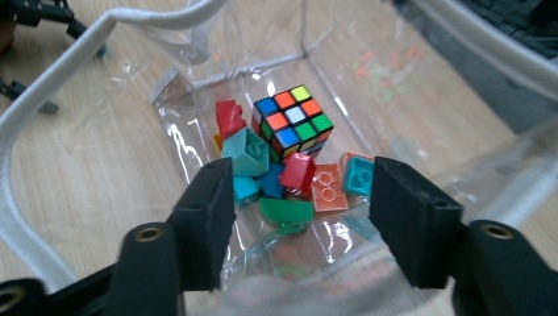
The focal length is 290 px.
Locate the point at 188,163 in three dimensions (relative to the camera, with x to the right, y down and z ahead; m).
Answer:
(-0.091, 0.006, 0.290)

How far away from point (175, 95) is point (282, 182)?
0.513 feet

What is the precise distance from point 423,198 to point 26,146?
0.35 meters

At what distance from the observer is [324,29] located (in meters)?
0.40

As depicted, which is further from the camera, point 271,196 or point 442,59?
point 442,59

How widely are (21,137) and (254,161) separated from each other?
23.6 centimetres

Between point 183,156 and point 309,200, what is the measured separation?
5.34 inches

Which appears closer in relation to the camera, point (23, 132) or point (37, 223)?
point (37, 223)

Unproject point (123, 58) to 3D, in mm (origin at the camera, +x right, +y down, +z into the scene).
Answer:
(-184, -118, 337)

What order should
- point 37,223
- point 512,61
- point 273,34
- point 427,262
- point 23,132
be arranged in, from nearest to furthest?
1. point 427,262
2. point 512,61
3. point 37,223
4. point 23,132
5. point 273,34

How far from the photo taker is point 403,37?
1.361 ft

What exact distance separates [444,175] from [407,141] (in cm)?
5.6

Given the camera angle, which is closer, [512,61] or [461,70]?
[512,61]

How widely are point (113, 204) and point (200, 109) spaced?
0.13 meters

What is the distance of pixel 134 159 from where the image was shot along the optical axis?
0.28m

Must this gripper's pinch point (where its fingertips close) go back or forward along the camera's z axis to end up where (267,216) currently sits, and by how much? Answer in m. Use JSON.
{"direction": "forward", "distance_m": 0.139}

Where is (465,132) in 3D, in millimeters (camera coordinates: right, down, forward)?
(233, -32, 356)

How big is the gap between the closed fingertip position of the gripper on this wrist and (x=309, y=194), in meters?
0.16

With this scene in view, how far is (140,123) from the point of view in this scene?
0.30 m

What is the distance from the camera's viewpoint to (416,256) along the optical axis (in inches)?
2.94

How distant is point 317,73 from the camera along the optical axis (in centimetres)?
36.4

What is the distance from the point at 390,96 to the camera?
0.36 metres

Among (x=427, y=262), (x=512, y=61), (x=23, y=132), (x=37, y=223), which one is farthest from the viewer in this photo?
(x=23, y=132)

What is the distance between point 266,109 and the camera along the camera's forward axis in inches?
10.27

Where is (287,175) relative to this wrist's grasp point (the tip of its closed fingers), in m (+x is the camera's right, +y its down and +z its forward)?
(-0.001, 0.009, 0.134)

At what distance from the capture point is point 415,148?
33.6 centimetres

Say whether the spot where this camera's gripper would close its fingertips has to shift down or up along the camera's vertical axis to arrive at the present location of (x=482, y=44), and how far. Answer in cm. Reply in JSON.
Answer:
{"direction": "up", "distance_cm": 5.6}
